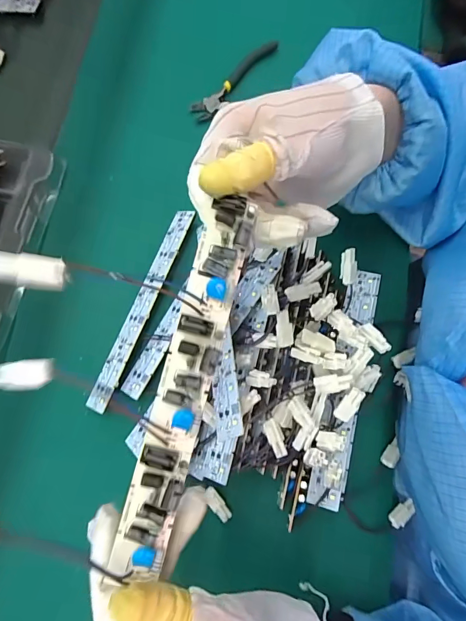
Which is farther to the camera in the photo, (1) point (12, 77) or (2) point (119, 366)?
(1) point (12, 77)

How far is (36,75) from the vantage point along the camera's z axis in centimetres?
44.9

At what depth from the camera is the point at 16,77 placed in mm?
433

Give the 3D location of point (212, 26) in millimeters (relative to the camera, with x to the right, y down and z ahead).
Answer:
(-28, -381, 510)

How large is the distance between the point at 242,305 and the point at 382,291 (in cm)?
13.6

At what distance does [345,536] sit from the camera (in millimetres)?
340

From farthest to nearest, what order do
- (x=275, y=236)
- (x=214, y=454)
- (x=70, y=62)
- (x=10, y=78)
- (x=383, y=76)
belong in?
(x=70, y=62), (x=10, y=78), (x=214, y=454), (x=383, y=76), (x=275, y=236)

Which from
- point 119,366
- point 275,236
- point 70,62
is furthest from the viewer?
point 70,62

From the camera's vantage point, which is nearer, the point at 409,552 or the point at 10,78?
the point at 409,552

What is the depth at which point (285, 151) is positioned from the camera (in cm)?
19.1

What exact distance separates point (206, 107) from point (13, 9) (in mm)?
253

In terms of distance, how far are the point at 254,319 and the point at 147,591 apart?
193 mm

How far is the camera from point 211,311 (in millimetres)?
188

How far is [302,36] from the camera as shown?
0.515 metres

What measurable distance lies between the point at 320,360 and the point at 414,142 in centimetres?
15.0

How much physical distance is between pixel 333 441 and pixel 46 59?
0.525 meters

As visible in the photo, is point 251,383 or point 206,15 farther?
point 206,15

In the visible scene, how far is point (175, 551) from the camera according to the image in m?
0.193

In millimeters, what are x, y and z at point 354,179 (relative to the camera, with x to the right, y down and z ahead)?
(78, -84, 243)

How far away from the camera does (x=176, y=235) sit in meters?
0.348

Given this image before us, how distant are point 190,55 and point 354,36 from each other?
14.20 inches

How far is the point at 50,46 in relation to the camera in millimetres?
455

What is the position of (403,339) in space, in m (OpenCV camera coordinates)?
(0.154, 0.027, 0.343)
